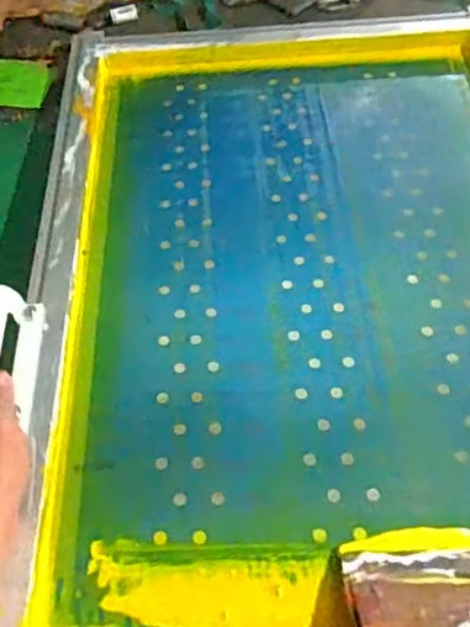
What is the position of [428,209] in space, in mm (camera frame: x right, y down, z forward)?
(192, -106, 734)

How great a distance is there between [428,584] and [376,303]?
245 millimetres

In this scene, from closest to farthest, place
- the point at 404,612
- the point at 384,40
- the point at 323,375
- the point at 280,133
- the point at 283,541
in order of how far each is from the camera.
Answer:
the point at 404,612 < the point at 283,541 < the point at 323,375 < the point at 280,133 < the point at 384,40

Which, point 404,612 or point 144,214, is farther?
point 144,214

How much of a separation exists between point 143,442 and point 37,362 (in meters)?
0.111

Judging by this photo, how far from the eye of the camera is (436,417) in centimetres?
59.9

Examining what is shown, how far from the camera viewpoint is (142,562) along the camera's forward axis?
0.526m

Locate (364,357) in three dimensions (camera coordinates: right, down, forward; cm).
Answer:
(10.8, 3.5, 62.5)

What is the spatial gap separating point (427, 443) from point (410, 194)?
27.7cm

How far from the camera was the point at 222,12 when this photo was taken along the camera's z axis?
0.991 metres

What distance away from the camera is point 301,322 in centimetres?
64.6

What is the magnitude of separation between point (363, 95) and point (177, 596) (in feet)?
1.960

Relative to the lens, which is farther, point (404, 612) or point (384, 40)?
point (384, 40)

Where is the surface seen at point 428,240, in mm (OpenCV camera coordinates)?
(185, -72, 709)

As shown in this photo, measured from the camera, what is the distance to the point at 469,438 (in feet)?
1.929

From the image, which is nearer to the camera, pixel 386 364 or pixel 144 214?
pixel 386 364

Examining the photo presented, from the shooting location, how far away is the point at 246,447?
0.578m

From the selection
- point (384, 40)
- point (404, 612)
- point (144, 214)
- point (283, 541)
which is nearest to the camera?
point (404, 612)

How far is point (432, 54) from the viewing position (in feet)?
2.887

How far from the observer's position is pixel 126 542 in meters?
0.533

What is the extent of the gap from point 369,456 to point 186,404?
0.148 m

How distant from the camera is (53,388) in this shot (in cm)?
58.5

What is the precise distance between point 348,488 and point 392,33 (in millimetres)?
607
